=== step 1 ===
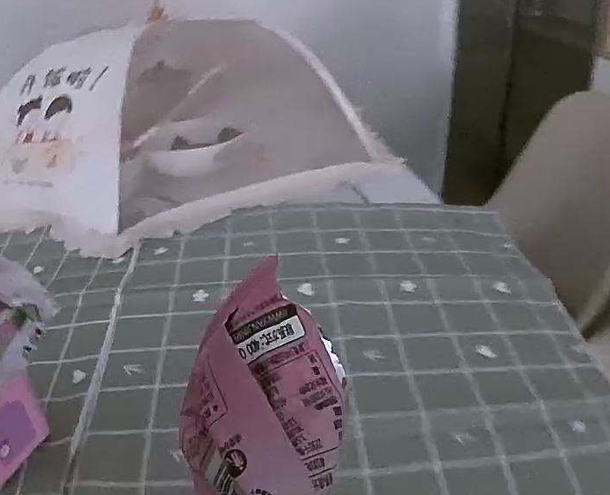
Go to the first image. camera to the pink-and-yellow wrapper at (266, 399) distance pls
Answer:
10.7 cm
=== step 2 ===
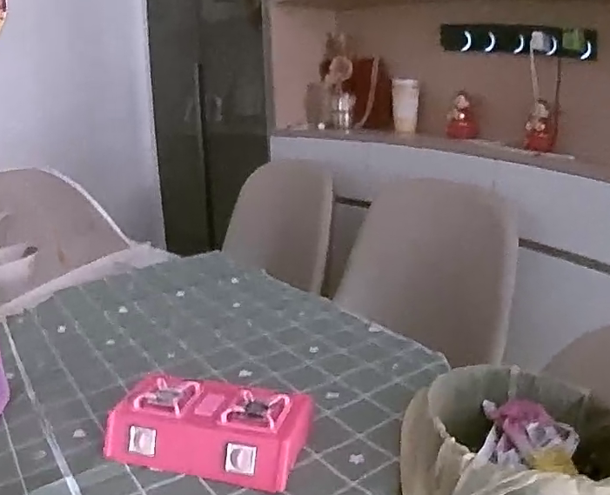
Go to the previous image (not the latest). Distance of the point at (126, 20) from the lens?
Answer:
176.2 cm
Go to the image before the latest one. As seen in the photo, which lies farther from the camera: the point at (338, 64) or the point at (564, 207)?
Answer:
the point at (338, 64)
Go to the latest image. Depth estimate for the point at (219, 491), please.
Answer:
40.0 cm
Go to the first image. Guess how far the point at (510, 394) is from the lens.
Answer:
39.2 cm
